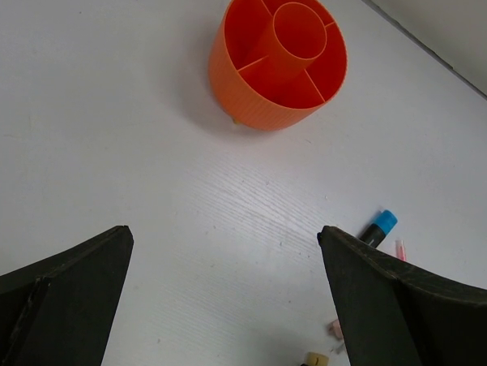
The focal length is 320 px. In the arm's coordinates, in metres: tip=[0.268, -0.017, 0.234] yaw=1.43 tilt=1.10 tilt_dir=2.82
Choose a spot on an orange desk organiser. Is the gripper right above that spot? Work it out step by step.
Orange desk organiser: at (278, 61)
Going straight down, the gripper lands at: (169, 246)
Offset right in the picture ~ 0.090 m
Offset up in the picture ~ 0.179 m
Picture right, in the arm's axes = (cos(yaw), sin(yaw)) = (cos(1.43), sin(1.43)) = (0.140, 0.990)
Picture up, in the arm's axes = (-sin(yaw), cos(yaw)) = (-0.990, 0.140)
Move = offset right * picture right + offset up * picture up = 0.090 * (0.140, 0.990) + 0.179 * (-0.990, 0.140) = (-0.165, 0.114) m
New position = tip + move = (0.268, -0.017) + (-0.165, 0.114) = (0.103, 0.097) m
Distance to move = sqrt((-0.165)**2 + 0.114**2) = 0.201 m
Lined up (within 0.02 m)? 0.201 >= 0.02, so no
